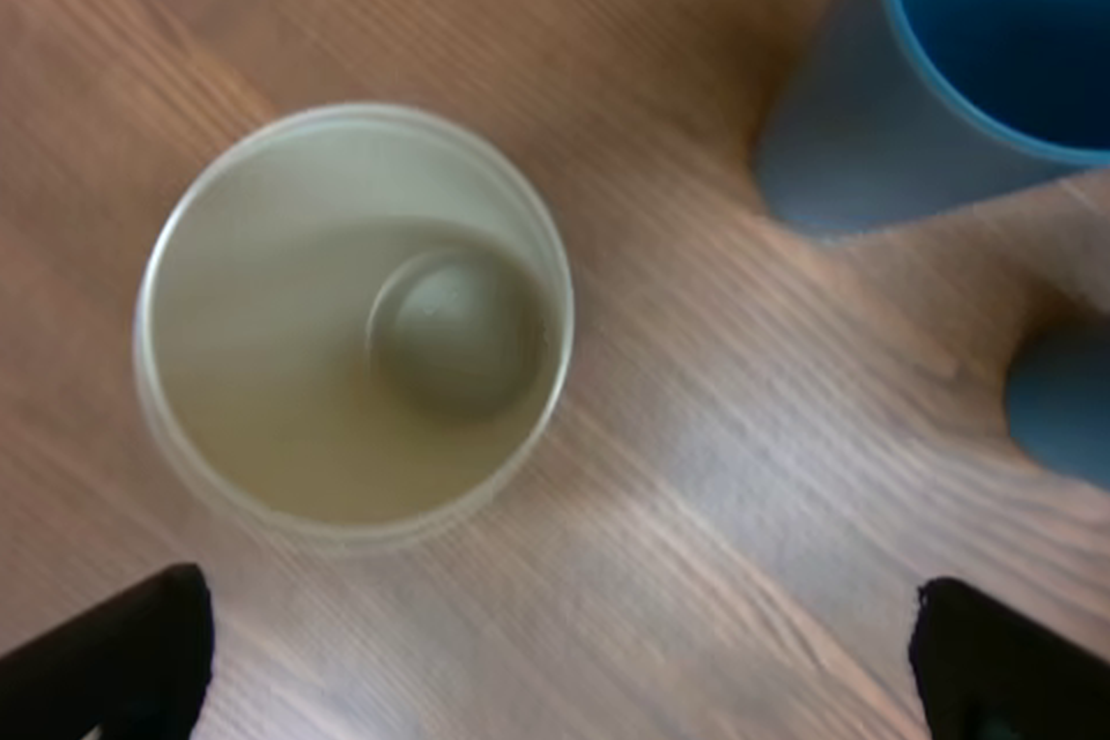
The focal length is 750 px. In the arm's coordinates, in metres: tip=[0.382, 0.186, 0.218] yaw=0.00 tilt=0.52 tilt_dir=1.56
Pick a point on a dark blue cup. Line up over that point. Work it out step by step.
Dark blue cup: pixel (1041, 47)
Going straight down, the gripper lands at: (563, 449)
Offset right in the picture ≈ 0.140 m
Offset up in the picture ≈ 0.127 m
Picture right, in the arm's axes = (cos(yaw), sin(yaw)) = (cos(0.00), sin(0.00)) = (1.000, 0.000)
Picture up, in the arm's axes = (-sin(yaw), cos(yaw)) = (0.000, 1.000)
Move = offset right * picture right + offset up * picture up = 0.140 * (1.000, 0.000) + 0.127 * (0.000, 1.000) = (0.140, 0.127) m
Goal = tip + move = (0.382, 0.186) + (0.140, 0.127) = (0.522, 0.313) m
Length of the move = sqrt(0.140^2 + 0.127^2) = 0.189 m
Lined up already (within 0.02 m)? 0.189 >= 0.02, so no
